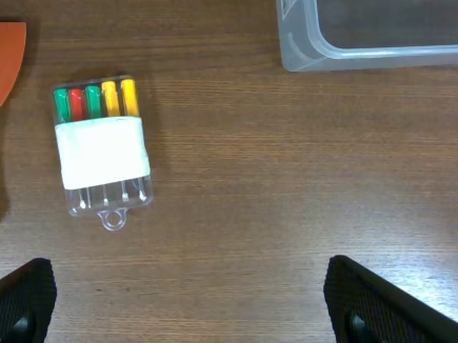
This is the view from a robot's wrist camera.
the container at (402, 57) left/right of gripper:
Right
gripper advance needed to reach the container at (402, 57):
0.171 m
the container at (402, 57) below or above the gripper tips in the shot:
Above
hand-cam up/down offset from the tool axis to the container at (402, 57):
Up 0.029 m
